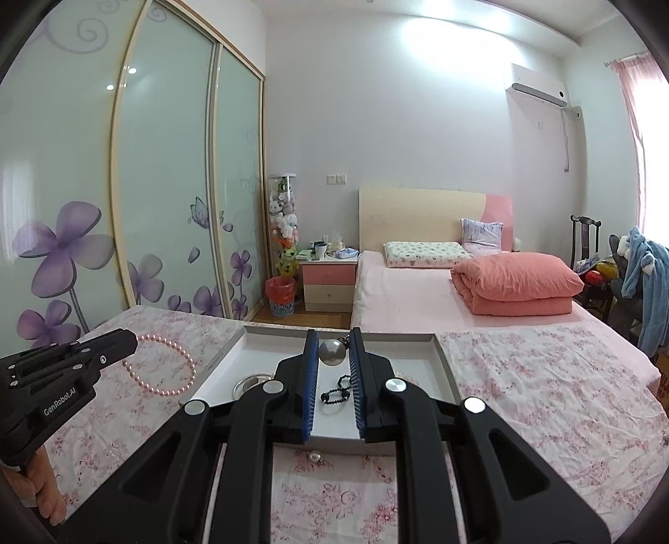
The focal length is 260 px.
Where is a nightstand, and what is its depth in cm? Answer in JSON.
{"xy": [328, 280], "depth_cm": 211.0}
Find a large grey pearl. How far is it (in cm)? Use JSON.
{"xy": [330, 350], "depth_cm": 11.8}
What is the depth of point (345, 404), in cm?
29.3
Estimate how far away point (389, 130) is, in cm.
203.2
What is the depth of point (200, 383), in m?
0.29
